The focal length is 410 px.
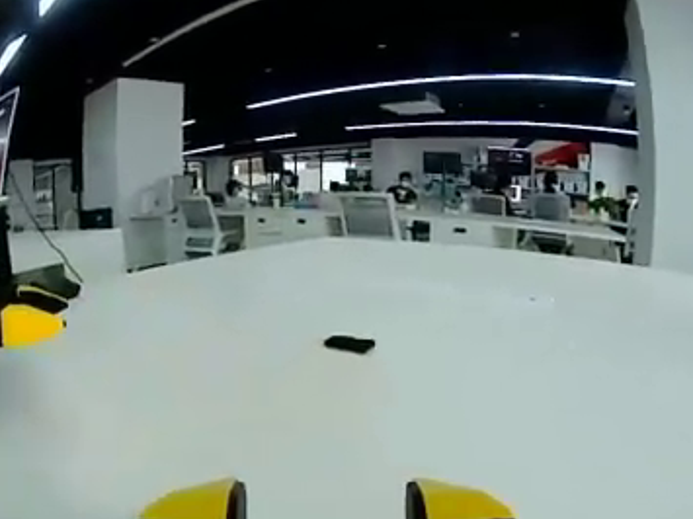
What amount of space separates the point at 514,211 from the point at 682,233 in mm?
2295

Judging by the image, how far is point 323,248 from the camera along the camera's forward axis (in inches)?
38.86

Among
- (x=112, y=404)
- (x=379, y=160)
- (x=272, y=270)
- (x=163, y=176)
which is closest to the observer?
(x=112, y=404)

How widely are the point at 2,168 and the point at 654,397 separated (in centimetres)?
103.6

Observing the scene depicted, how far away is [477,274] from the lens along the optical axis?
69.7 cm

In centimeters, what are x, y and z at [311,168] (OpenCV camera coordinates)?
(-42.0, -111.4, 499.0)

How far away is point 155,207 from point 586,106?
5297mm

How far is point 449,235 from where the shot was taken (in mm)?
2346

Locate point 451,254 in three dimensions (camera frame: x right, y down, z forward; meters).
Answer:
(0.237, -0.014, 0.917)

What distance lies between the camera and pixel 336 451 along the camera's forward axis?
0.666 feet

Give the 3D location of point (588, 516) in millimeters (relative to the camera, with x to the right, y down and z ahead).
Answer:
(112, 111, 138)

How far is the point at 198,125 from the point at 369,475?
5815mm

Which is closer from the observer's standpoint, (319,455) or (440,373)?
(319,455)

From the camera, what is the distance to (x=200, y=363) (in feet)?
1.04

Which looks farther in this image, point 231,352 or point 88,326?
point 88,326

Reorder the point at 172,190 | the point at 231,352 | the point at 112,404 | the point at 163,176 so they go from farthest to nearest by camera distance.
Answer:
the point at 163,176 > the point at 172,190 > the point at 231,352 > the point at 112,404

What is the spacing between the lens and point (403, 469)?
0.612 feet

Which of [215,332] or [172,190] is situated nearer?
[215,332]

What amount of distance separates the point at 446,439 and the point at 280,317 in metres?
0.27

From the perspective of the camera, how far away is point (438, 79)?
443.8cm

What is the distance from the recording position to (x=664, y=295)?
0.56 m

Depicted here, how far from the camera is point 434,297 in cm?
53.3

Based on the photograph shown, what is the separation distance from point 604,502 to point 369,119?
511.6 cm
